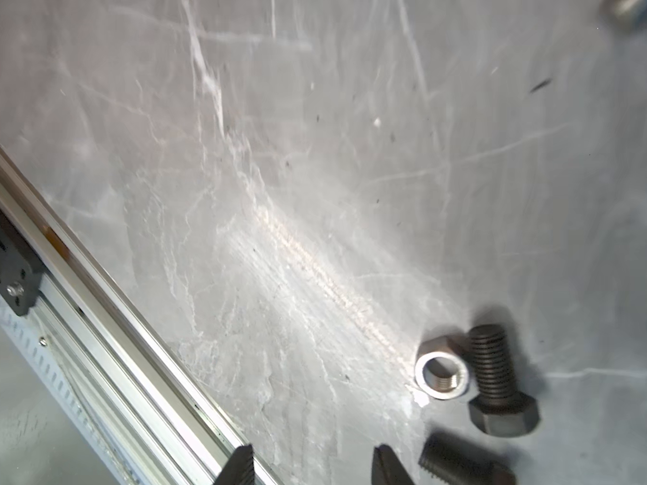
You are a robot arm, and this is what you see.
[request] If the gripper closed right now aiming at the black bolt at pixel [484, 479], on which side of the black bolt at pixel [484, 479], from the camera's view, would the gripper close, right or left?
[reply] Left.
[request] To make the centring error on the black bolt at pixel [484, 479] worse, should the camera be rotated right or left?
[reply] Left.
